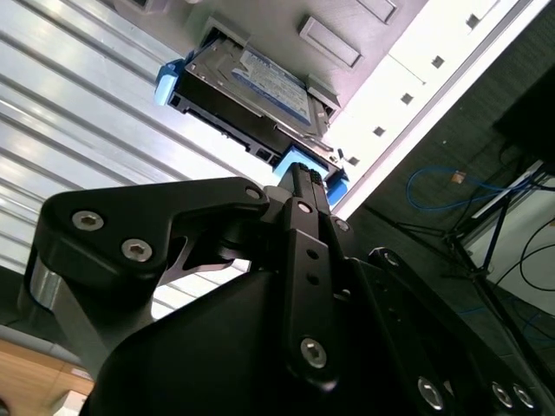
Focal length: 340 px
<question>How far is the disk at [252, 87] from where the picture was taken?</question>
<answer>I'd say 20.5 cm.</answer>
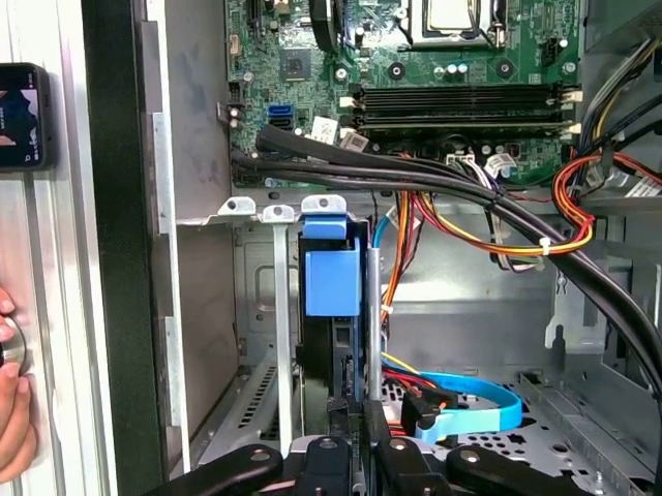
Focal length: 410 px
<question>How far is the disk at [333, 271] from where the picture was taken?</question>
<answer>I'd say 16.0 cm.</answer>
